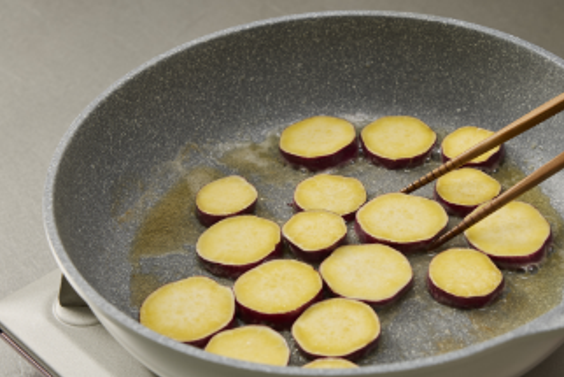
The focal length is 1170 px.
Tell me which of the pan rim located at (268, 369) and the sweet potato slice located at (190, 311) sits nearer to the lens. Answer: The pan rim, I think.
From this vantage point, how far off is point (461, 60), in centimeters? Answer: About 68.1 cm from the camera.
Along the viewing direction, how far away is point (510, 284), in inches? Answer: 23.0 in from the camera.
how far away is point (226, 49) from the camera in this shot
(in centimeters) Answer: Estimated at 66.5 cm.
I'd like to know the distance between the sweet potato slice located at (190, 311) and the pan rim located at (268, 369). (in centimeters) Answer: The distance is about 10.8 cm.
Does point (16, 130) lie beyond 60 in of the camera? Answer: No.
